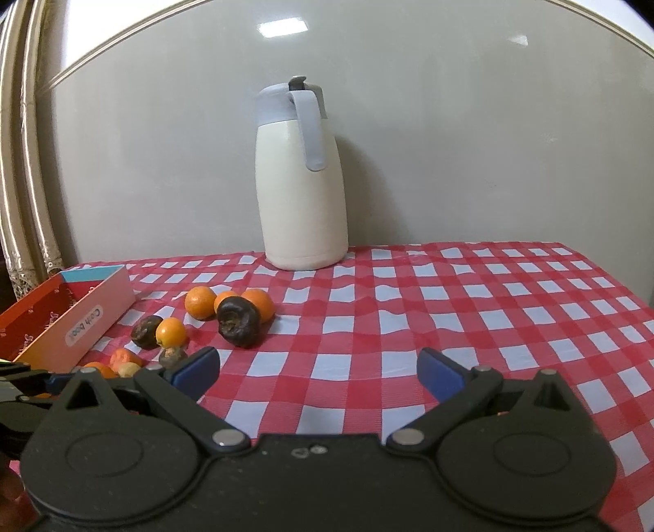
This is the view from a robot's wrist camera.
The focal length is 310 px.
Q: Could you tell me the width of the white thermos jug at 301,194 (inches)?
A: Close to 4.6 in.
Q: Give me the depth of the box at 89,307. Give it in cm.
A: Roughly 28.2 cm from the viewpoint.
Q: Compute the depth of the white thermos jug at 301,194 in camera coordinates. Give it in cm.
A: Close to 38.5 cm.
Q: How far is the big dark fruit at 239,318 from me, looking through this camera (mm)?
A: It's about 273 mm away.
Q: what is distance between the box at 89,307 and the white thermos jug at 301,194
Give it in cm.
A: It's about 30.2 cm.
